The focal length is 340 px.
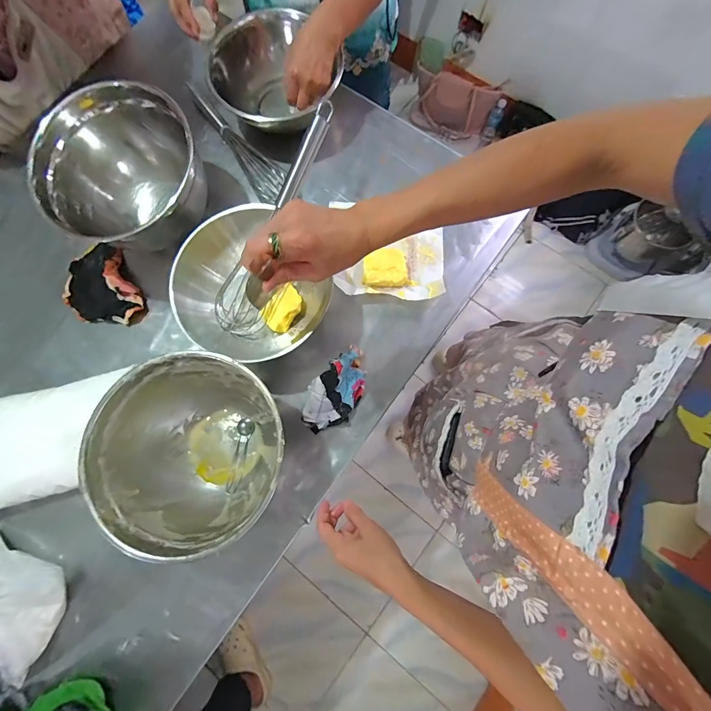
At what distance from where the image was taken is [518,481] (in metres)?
0.227

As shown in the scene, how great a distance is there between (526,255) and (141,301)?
5.133 feet

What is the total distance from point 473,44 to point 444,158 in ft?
4.295

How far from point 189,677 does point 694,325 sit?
0.695 metres

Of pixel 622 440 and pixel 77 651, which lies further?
pixel 77 651

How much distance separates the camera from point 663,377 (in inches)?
7.52

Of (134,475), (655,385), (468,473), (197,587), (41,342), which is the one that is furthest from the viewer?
(41,342)

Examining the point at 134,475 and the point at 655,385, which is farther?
the point at 134,475

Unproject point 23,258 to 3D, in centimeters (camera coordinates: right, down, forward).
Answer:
(-62.8, -18.3, 63.7)

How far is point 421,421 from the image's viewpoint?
651mm

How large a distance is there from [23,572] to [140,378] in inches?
11.31

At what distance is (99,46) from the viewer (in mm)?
704

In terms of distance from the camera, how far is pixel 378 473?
126.0 cm

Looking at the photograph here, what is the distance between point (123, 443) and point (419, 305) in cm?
50.0

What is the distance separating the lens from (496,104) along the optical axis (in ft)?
4.777

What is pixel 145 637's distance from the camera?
0.489m

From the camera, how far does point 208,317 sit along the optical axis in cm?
54.4

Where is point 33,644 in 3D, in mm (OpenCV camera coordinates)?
(-449, 403, 471)

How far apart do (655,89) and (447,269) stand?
138.1 centimetres

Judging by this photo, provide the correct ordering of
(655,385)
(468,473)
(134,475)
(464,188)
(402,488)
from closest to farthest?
(655,385) → (464,188) → (468,473) → (134,475) → (402,488)

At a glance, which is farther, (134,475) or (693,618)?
(134,475)

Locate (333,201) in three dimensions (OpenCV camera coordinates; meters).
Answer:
(-0.040, -0.287, 0.630)

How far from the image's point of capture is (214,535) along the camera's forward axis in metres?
0.439
